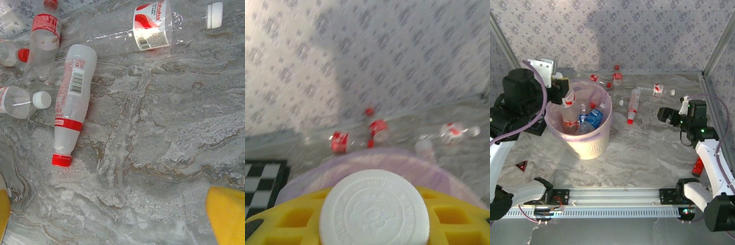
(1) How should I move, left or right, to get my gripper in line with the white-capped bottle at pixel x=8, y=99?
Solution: left
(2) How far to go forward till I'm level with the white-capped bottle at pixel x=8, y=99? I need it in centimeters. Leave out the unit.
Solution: 28.4
